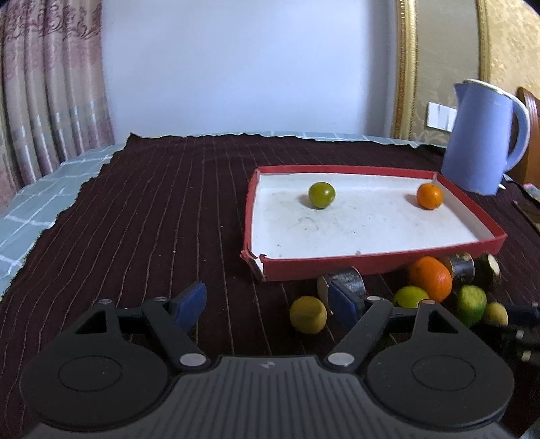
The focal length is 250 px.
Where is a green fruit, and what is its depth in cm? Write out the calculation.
Pixel: (322, 195)
Edges: (321, 181), (321, 209)
Size in the image = 209 - 181 = 28 px
Physical size ≈ 3.5 cm
Depth = focal length · physical size / size in the image = 250 · 3.5 / 28 = 31.2 cm
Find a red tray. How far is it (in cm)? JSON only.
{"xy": [371, 267], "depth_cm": 21.1}
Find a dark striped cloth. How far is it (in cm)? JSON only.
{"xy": [152, 220], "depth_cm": 30.6}
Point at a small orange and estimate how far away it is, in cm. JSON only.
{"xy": [429, 196], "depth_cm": 30.7}
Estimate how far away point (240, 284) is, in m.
0.219
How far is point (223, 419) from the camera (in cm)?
4.1
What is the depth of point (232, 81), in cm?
84.2
